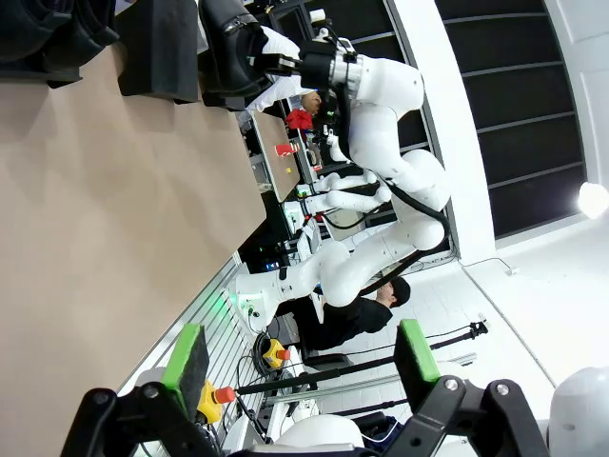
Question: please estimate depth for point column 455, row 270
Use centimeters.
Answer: It's 389.2 cm away.

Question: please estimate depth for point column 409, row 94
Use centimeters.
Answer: It's 58.3 cm away.

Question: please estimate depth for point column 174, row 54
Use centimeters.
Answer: It's 56.9 cm away.

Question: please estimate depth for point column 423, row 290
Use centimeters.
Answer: It's 376.8 cm away.

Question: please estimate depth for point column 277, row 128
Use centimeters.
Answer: It's 258.1 cm away.

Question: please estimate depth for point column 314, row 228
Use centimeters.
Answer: It's 287.3 cm away.

